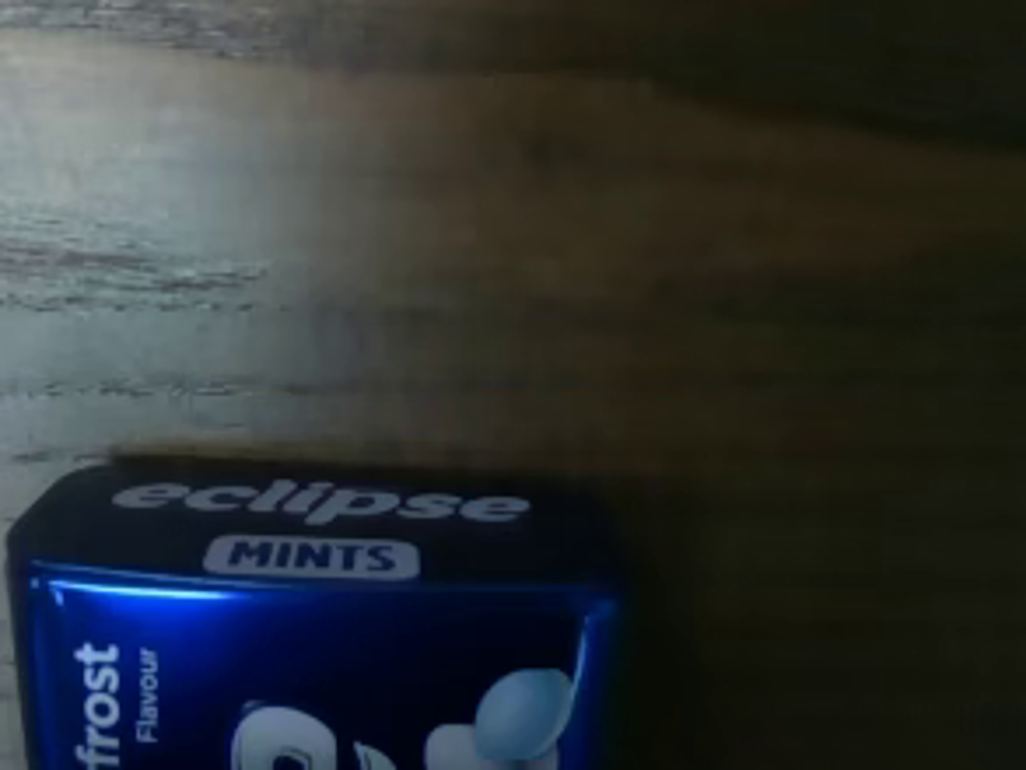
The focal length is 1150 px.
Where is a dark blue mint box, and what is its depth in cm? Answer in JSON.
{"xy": [313, 635], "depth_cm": 6.8}
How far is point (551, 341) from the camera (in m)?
0.09
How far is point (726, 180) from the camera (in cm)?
8.5
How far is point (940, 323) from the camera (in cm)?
8.7
